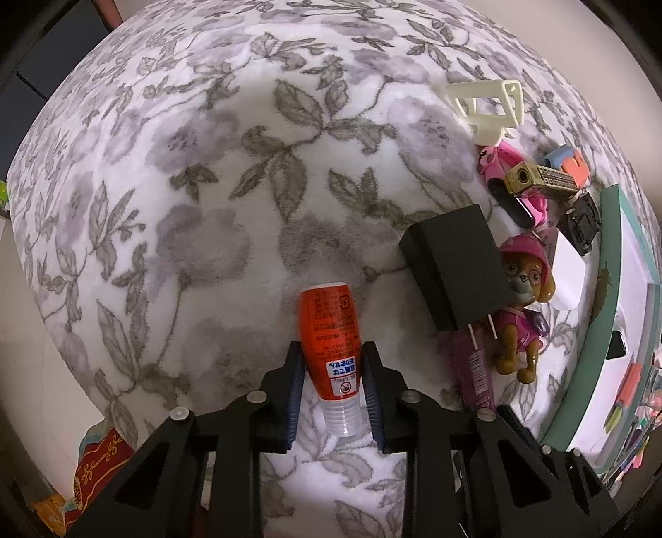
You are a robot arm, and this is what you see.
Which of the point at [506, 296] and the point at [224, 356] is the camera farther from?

point at [224, 356]

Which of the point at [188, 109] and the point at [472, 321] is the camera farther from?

point at [188, 109]

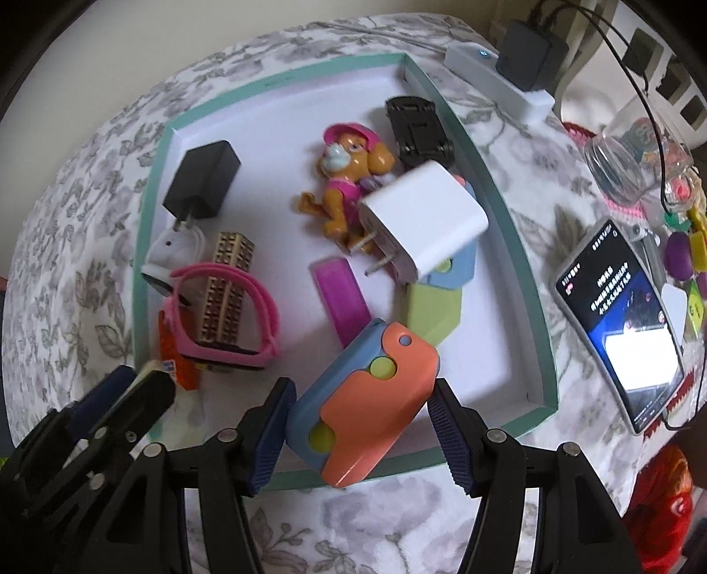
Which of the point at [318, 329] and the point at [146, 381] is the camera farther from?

point at [318, 329]

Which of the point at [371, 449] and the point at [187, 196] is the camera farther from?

point at [187, 196]

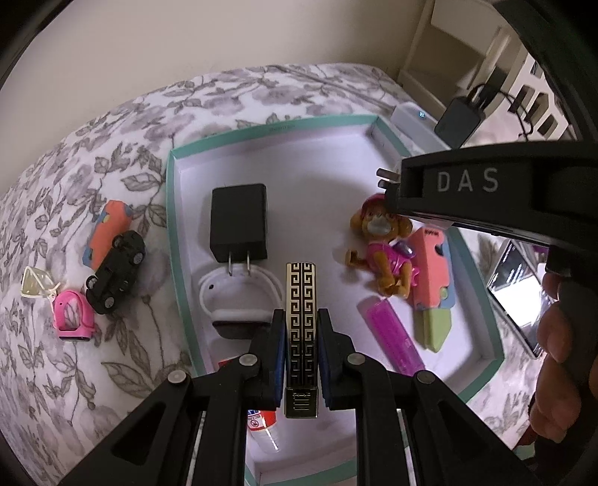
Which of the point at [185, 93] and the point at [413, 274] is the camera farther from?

point at [185, 93]

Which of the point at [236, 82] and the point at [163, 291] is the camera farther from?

point at [236, 82]

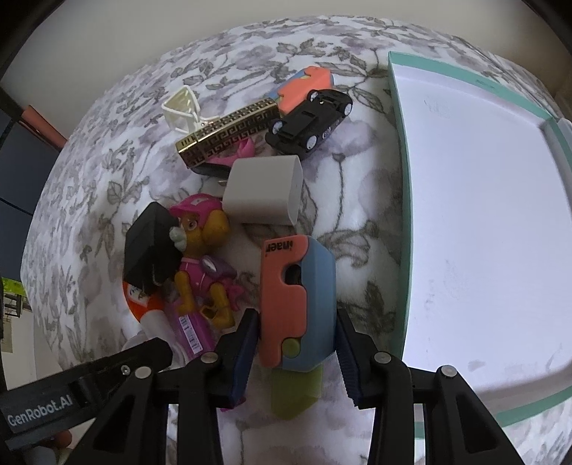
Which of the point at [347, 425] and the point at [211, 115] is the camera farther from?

point at [211, 115]

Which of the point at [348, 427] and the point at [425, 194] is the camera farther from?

point at [425, 194]

